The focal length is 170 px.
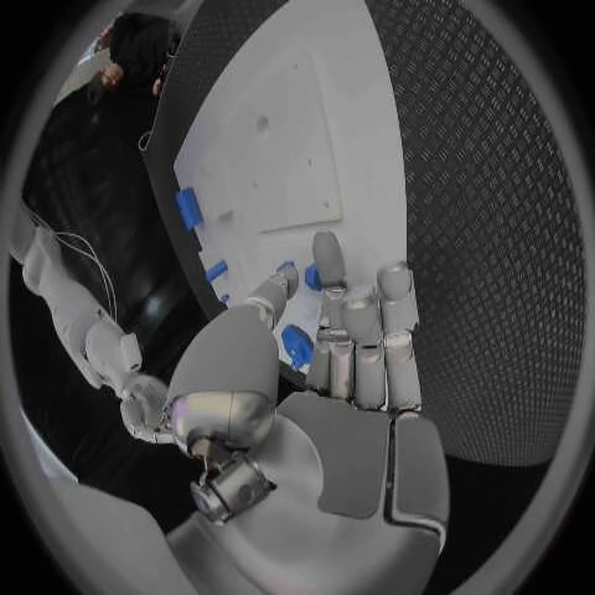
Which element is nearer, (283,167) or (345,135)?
(345,135)

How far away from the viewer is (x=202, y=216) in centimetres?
25.7

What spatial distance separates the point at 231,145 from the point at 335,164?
12.3 centimetres

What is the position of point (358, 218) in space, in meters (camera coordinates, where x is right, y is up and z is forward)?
(0.046, 0.050, 0.121)

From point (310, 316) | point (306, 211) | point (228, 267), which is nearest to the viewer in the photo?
point (306, 211)

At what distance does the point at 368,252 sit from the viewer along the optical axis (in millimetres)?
129

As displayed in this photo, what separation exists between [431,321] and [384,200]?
0.10 metres

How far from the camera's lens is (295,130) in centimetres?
10.5

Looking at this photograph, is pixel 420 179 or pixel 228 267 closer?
pixel 420 179

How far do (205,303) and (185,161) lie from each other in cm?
39.3

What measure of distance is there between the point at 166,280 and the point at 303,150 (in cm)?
79.6

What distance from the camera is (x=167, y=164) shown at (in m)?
0.27

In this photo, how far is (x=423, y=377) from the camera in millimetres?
153

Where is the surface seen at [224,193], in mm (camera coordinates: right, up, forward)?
(-97, 108, 189)

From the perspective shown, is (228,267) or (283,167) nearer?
(283,167)

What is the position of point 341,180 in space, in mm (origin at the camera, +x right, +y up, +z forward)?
(32, 72, 114)

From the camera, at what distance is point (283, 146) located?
0.12 metres

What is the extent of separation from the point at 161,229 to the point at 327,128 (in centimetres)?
70.1

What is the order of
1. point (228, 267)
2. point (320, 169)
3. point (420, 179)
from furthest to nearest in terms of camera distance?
point (228, 267), point (320, 169), point (420, 179)

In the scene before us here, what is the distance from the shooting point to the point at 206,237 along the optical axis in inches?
11.23

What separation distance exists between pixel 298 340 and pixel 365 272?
0.12m

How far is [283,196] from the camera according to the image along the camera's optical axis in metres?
0.14

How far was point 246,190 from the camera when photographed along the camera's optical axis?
0.544 feet
